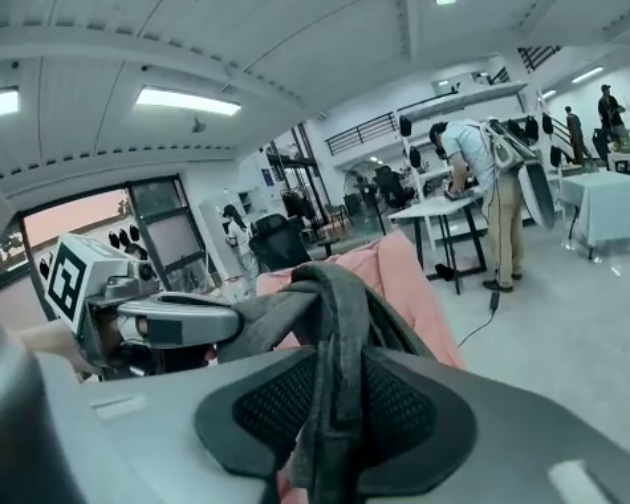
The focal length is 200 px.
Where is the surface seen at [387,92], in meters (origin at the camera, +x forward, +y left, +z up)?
(4.220, -1.810, 4.271)

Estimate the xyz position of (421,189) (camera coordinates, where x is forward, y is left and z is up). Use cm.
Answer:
(226.7, -134.2, 81.7)

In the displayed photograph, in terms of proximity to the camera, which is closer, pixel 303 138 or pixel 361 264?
pixel 361 264

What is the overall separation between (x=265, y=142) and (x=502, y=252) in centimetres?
412.7

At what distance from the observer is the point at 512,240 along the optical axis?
111.9 cm

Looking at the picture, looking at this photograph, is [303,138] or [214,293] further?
[303,138]

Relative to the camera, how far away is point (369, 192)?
9.100ft

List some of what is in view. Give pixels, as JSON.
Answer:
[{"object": "wide grey strap", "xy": [336, 360]}]

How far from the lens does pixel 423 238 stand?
111.68 inches

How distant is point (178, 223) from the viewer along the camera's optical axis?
324.5cm

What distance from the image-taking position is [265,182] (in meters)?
4.681

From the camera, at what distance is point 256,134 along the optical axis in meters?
3.642

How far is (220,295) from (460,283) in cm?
314.8

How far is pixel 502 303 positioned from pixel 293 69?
3.436m

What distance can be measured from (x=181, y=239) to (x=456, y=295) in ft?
13.253

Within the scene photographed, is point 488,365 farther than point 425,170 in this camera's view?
No

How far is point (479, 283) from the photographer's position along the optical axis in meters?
1.395

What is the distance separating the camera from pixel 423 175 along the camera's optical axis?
222.8cm
